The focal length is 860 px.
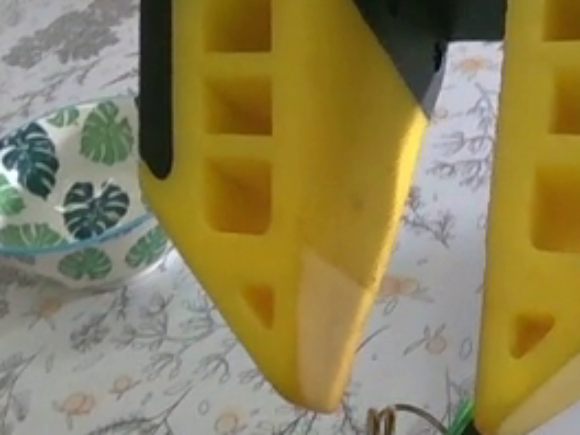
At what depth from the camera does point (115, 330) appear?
15.59 inches

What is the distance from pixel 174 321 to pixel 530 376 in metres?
0.308

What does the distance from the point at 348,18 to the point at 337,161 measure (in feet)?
0.069

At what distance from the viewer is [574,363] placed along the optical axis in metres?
0.096

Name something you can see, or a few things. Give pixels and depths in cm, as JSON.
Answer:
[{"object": "leaf-patterned bowl", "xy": [51, 194], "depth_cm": 45.1}]

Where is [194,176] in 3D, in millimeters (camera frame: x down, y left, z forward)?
(-6, 13, 117)

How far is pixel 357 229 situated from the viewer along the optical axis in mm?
128

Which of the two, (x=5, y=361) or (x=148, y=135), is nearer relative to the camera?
(x=148, y=135)

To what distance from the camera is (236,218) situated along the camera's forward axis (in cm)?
12.1

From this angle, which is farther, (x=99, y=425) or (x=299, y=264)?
(x=99, y=425)

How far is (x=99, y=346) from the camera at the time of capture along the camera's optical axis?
39.0 centimetres

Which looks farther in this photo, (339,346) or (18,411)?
(18,411)

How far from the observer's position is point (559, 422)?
1.006 feet

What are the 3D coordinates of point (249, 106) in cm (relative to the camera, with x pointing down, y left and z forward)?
(-1.5, 0.5, 11.9)

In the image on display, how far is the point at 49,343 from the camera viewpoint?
39.9 centimetres

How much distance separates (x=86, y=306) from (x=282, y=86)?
322 millimetres

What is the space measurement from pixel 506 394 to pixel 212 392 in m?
0.268

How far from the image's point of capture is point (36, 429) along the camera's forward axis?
1.179 feet
